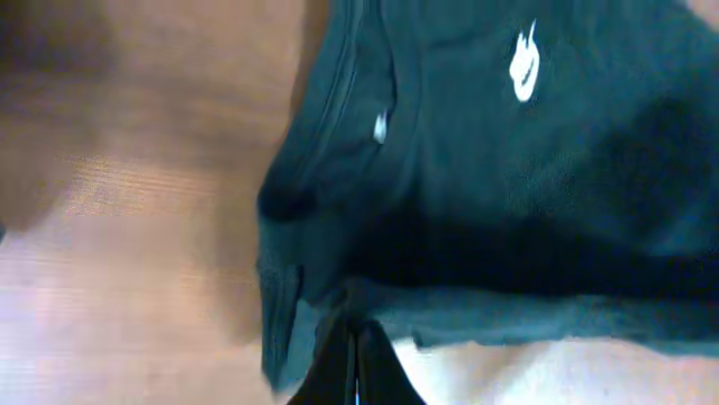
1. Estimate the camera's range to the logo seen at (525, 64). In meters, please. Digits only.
0.245
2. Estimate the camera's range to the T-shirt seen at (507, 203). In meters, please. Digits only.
0.251
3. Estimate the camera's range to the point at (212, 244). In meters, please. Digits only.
0.183
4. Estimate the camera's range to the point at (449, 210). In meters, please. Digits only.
0.234
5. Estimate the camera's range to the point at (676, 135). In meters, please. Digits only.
0.302
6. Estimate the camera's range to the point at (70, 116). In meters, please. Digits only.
0.158
